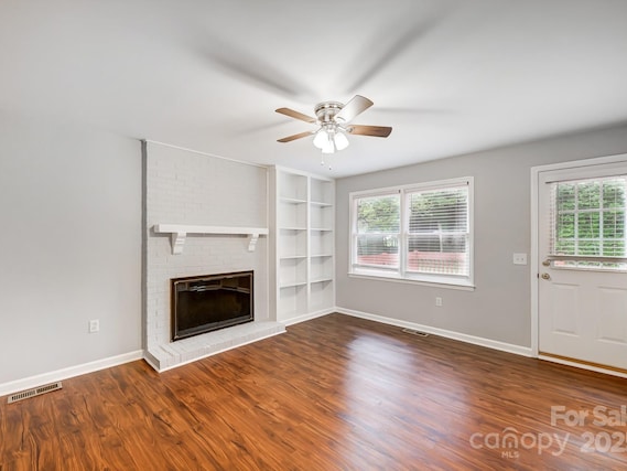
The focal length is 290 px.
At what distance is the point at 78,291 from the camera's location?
9.56 ft

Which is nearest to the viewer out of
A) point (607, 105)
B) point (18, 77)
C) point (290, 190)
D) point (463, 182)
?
point (18, 77)

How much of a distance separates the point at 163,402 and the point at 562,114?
4218 millimetres

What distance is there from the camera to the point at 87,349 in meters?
2.97

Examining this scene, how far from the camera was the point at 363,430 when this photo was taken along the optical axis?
209cm

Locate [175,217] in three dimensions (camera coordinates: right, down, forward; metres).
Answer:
(-1.67, -0.21, 3.56)

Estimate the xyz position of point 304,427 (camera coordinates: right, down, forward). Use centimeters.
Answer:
(-6, 138, 212)

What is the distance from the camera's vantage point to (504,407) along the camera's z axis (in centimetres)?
236

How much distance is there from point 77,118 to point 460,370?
443 centimetres

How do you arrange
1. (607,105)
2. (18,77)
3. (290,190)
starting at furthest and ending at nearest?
(290,190), (607,105), (18,77)

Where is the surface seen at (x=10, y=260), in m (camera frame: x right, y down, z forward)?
(-2.66, 0.22, 2.56)

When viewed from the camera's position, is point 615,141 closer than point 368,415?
No

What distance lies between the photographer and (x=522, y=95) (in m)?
2.25

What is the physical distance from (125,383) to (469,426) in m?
2.97

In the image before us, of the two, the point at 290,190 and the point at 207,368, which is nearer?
the point at 207,368

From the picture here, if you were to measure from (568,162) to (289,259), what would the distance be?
12.4 feet

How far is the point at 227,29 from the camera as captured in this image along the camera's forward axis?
1.54 meters

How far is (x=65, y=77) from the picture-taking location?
2000 mm

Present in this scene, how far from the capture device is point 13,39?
63.4 inches

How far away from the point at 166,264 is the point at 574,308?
4518 mm

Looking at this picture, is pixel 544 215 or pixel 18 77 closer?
pixel 18 77

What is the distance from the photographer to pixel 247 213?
4.35 m

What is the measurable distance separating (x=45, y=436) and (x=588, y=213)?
16.5ft
